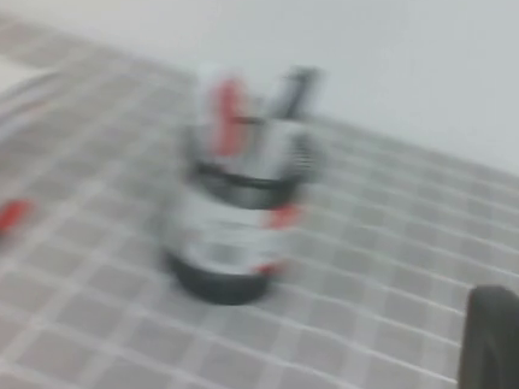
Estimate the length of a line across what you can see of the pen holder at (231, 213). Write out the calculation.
Physical size ≈ 8.1 cm
Edge pixels: (175, 197), (292, 228)
Apparent size = sqrt((292 - 175)^2 + (228 - 197)^2) = 121 px
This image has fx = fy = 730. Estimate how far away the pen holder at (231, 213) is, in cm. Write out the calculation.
Distance from the camera = focal length * physical size / apparent size = 730 * 8.1 / 121 = 48.9 cm
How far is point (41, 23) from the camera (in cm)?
86.2
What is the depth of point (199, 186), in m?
0.458
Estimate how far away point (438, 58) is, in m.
0.725
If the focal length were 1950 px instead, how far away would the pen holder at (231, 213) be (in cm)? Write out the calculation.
Distance from the camera = focal length * physical size / apparent size = 1950 * 8.1 / 121 = 130.5 cm
